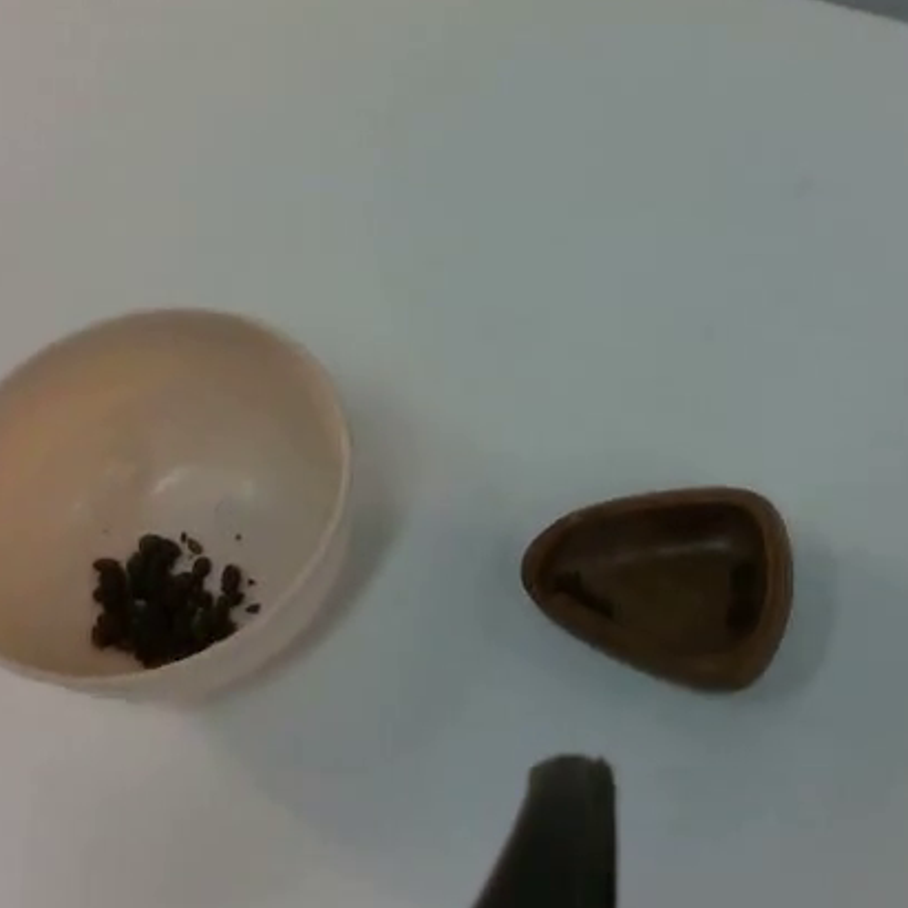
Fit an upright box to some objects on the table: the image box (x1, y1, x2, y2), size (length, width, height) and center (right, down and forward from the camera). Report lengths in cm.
- brown wooden bowl: [521, 488, 793, 691], [9.2, 7.1, 2.7], [7.6, 4.4, 47.5] cm

